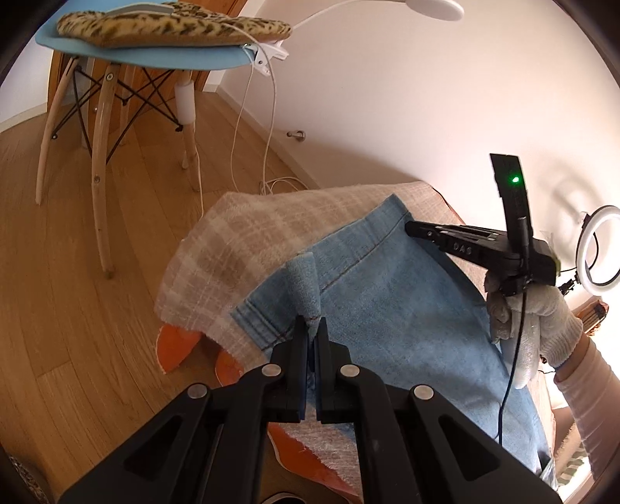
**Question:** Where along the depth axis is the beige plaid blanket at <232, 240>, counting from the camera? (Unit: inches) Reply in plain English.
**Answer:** Relative to the camera, the beige plaid blanket at <232, 240> sits at a depth of 5.8 inches.

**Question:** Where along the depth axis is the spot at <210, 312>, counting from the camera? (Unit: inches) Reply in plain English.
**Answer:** Relative to the camera, the spot at <210, 312> sits at a depth of 6.9 inches.

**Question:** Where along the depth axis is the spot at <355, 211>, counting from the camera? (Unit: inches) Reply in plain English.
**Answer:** Relative to the camera, the spot at <355, 211> sits at a depth of 8.8 inches.

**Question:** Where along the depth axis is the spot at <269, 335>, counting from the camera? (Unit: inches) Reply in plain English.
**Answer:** Relative to the camera, the spot at <269, 335> sits at a depth of 4.7 inches.

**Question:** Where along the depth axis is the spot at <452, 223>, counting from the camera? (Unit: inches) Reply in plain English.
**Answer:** Relative to the camera, the spot at <452, 223> sits at a depth of 16.5 inches.

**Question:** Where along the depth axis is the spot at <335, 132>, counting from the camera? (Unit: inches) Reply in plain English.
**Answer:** Relative to the camera, the spot at <335, 132> sits at a depth of 28.1 inches.

